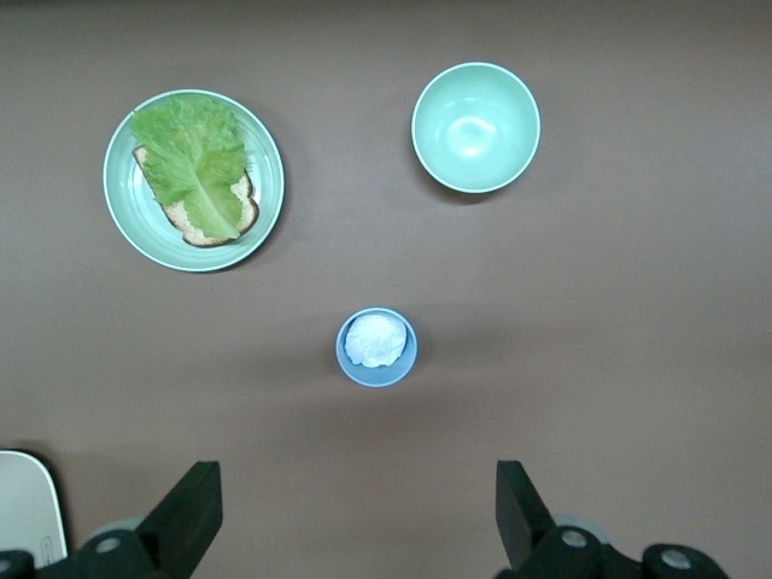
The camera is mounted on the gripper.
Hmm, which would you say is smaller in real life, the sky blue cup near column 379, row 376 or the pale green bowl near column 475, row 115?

sky blue cup

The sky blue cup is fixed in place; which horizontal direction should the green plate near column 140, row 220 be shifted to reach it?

right

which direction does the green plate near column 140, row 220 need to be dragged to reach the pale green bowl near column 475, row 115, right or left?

right

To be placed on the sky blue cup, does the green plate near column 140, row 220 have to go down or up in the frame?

down

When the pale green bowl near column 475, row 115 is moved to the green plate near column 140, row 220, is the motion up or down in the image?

down

